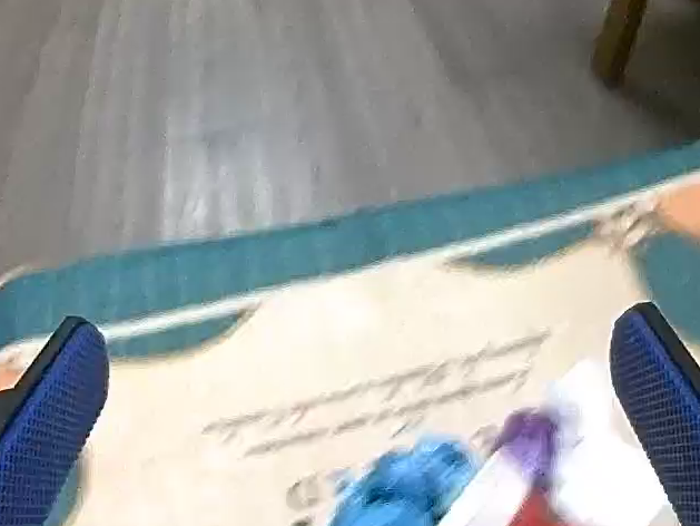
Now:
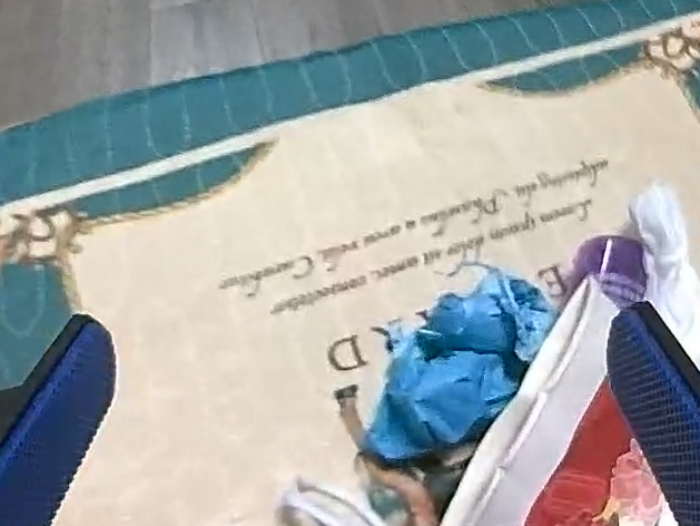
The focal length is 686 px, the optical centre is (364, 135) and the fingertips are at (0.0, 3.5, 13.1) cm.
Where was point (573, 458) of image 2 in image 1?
out of view
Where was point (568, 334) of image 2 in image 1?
[474, 497]
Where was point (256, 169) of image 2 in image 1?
[239, 331]
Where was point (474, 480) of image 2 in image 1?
out of view
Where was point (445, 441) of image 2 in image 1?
out of view
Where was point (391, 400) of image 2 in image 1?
out of view
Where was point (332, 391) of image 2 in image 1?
[288, 523]
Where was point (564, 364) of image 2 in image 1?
[467, 520]
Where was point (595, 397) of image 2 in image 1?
out of view
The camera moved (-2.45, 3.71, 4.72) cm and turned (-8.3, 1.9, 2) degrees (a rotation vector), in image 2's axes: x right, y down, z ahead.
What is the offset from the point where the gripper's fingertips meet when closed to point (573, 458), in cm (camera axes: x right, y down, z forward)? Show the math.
In image 1: out of view, so can't triangulate
Depth: about 17.4 cm
Right of the camera: about 6.0 cm
Down from the camera: about 9.2 cm
Offset = (right, down, depth) - fingertips = (6.0, 9.2, 17.4) - (0.0, 3.5, 13.1) = (6.0, 5.7, 4.3) cm
Would the fingertips close on that exact spot? no
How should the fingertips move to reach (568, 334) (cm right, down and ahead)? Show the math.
In image 1: (474, 497)
Lens distortion: significant, but it mostly cancels in the depth
With the camera's turn undone = (474, 497) rotated by (8.3, -1.9, -2) degrees = (455, 374)
Parallax in x = 455 - 568 = -113 px
Pixels from centre = 455 - 364 = 91 px
Depth = (focal length * move right - pixels from centre * move ahead) / parallax = (686 * (-2.45) - 91 * 4.72) / (-113) = (-1680.7 - 429.52) / (-113) = -2110.22 / (-113) = 18.7 cm
Right of the camera: about 5.9 cm
Down from the camera: about 5.8 cm
Offset = (right, down, depth) - fingertips = (5.9, 5.8, 18.7) - (0.0, 3.5, 13.1) = (5.9, 2.3, 5.6) cm
Would the fingertips close on that exact spot? no
